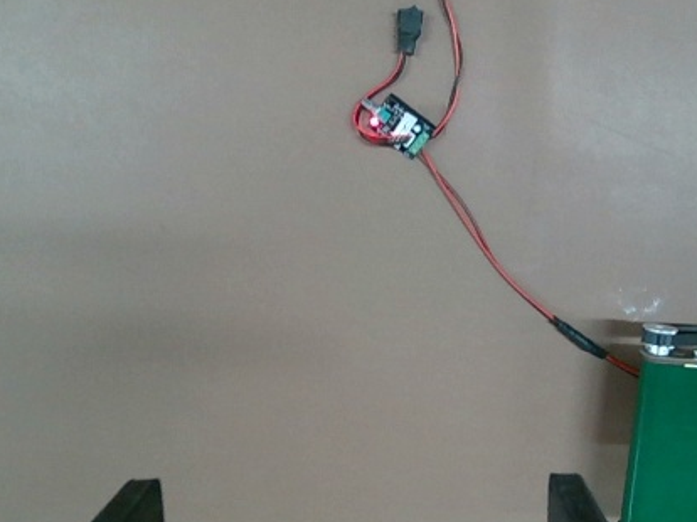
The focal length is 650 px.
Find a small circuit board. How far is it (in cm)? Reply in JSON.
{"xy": [393, 120], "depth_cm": 55.3}
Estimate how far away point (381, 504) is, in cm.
60.6
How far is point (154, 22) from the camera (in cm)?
54.8
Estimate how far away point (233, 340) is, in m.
0.584
